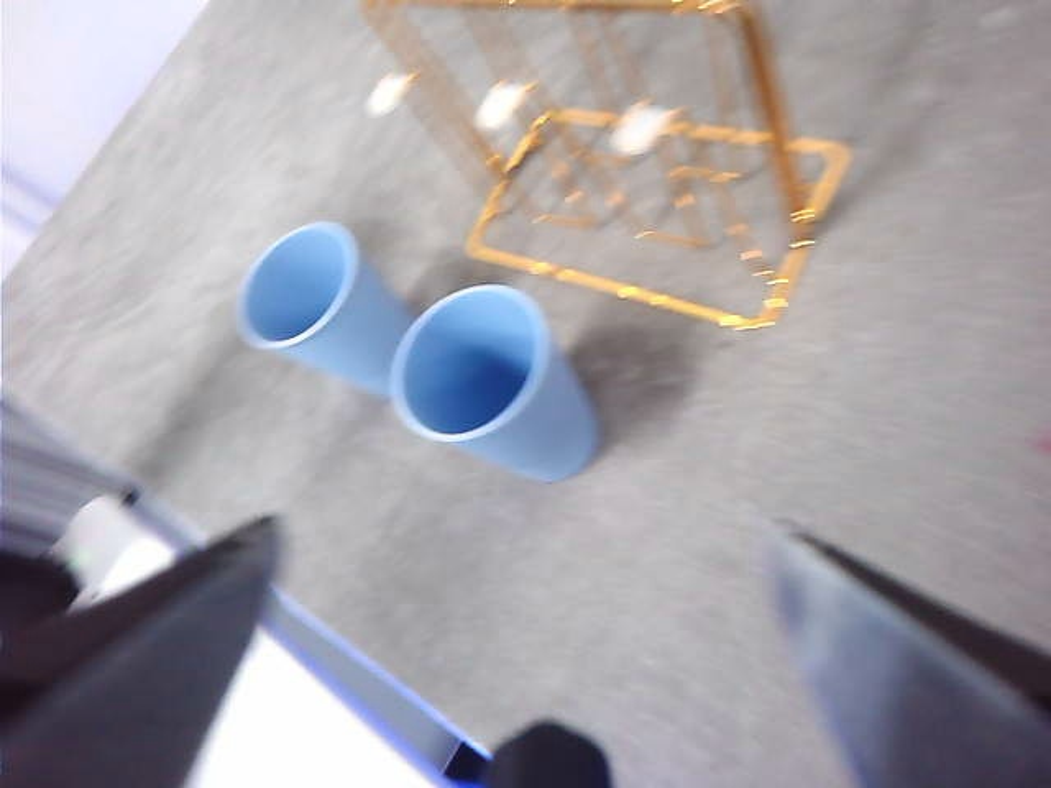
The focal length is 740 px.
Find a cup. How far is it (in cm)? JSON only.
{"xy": [483, 381], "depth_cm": 41.9}
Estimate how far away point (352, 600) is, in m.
0.448
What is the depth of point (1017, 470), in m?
0.334
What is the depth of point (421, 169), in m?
0.584
